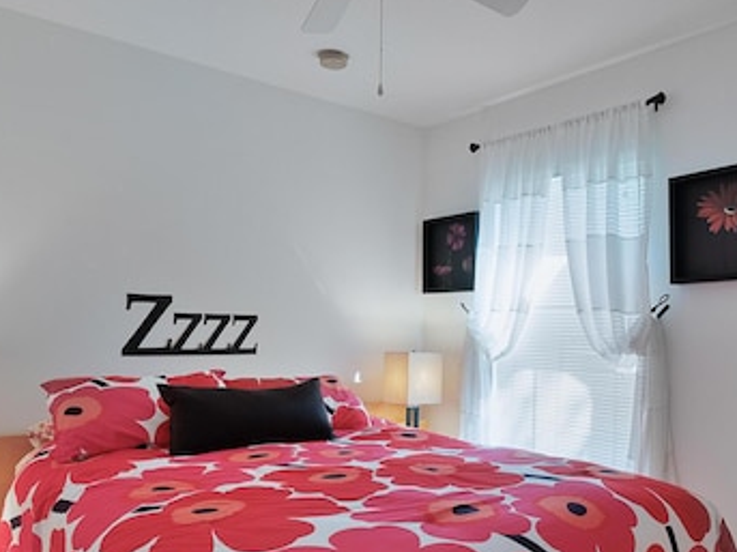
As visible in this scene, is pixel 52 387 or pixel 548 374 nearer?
pixel 52 387

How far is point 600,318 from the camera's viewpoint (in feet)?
9.94

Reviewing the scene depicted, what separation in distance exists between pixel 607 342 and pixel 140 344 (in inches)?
88.3

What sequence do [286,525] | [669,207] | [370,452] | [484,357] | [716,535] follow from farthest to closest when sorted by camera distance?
1. [484,357]
2. [669,207]
3. [370,452]
4. [716,535]
5. [286,525]

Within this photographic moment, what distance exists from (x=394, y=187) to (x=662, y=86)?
5.60 feet

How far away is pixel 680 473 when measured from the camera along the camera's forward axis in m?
2.75

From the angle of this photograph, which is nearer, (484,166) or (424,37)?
(424,37)

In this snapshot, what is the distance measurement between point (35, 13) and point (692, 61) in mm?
2890

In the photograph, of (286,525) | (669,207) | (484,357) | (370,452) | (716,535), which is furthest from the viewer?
(484,357)

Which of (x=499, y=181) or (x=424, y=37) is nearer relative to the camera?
(x=424, y=37)

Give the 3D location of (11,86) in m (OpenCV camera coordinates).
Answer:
(-1.50, -0.79, 2.95)

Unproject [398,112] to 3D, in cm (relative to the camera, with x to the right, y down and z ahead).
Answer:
(20, -99, 407)

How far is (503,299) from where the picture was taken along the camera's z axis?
3.59m

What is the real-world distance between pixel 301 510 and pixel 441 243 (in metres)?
2.70

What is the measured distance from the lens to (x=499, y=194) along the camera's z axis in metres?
3.67

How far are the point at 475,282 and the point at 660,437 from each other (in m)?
1.40

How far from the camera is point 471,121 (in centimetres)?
401

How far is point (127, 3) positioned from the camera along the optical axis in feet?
9.39

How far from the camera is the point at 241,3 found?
2.81m

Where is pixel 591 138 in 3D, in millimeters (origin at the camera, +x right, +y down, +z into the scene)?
(1128, -678, 3220)

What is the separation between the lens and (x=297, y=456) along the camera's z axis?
2.35 meters

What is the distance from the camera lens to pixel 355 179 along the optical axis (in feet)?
13.1

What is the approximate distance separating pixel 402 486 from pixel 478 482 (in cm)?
23
